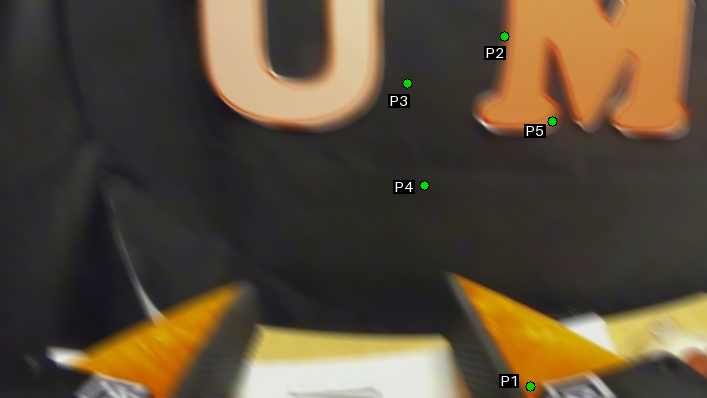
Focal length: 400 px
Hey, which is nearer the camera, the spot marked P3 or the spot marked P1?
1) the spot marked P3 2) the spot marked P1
2
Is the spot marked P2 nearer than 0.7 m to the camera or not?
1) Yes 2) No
1
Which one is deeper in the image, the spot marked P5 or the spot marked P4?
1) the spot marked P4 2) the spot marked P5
1
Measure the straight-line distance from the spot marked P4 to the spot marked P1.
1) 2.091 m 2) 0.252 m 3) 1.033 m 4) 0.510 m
4
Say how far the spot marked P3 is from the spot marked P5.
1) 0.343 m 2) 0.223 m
2
